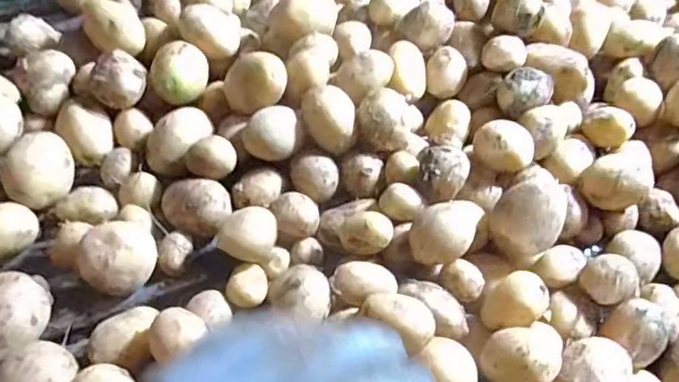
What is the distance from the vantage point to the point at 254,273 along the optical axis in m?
0.410

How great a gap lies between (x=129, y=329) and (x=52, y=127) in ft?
0.652

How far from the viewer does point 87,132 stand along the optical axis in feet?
1.502

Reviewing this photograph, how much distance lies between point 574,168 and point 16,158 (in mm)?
449

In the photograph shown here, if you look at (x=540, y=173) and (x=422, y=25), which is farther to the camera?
(x=422, y=25)

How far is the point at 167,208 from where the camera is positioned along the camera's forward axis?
0.433 metres

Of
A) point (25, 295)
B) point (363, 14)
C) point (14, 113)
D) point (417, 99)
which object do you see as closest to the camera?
point (25, 295)

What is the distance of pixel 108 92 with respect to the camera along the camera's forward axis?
454 mm

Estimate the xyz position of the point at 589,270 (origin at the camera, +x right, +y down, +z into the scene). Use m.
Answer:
(0.186, 0.059, 0.394)

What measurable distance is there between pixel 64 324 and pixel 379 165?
0.879ft

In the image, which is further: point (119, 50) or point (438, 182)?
point (119, 50)

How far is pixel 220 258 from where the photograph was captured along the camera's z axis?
443mm

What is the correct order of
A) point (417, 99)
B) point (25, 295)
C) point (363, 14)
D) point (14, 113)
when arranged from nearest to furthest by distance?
point (25, 295), point (14, 113), point (417, 99), point (363, 14)

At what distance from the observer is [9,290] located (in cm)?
36.4

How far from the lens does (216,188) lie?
16.92 inches

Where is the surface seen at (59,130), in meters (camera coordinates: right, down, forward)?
(-0.228, -0.048, 0.464)

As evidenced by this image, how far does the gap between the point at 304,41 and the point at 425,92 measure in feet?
0.381

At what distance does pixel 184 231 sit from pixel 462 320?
0.219 metres

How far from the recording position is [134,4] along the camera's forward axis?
1.816 ft

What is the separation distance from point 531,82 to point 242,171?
25.4 cm

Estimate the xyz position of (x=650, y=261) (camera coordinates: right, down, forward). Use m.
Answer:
(0.259, 0.059, 0.439)

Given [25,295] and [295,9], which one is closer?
[25,295]

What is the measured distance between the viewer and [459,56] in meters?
0.501
